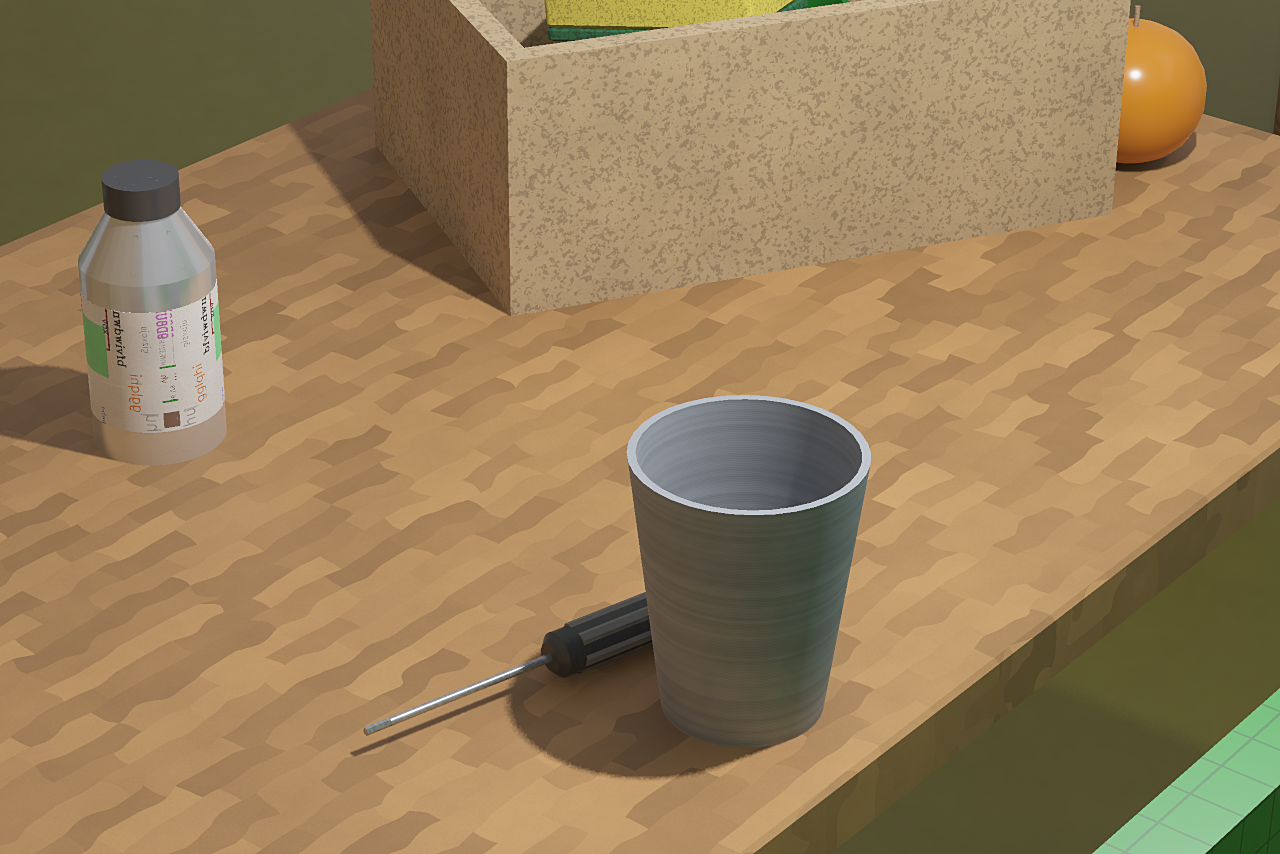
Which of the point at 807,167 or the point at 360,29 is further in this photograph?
the point at 360,29

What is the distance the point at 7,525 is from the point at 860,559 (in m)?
0.330

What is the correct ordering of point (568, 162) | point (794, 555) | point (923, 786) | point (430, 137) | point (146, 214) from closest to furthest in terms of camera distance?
point (794, 555) < point (146, 214) < point (568, 162) < point (430, 137) < point (923, 786)

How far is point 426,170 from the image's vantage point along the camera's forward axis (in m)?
1.425

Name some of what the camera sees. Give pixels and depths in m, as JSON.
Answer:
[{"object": "cup", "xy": [746, 569], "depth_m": 1.006}, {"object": "screwdriver", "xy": [564, 651], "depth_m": 1.079}]

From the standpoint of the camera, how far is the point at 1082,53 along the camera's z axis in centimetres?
138.8

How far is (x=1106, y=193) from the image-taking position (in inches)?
56.29

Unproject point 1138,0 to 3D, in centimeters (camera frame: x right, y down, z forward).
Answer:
(63.6, -54.4, 388.9)

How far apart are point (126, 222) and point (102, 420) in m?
0.087

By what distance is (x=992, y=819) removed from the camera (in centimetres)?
235.0

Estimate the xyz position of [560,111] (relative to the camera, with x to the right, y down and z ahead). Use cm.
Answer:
(-3.4, -13.5, 130.2)

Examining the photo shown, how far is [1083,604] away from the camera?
1.143 meters

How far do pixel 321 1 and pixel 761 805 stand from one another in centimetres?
295.6

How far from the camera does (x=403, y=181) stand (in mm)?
1464

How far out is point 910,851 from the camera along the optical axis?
7.591 ft

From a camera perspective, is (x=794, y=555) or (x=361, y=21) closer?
(x=794, y=555)

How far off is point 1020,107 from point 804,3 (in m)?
0.118

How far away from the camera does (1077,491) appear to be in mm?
1208
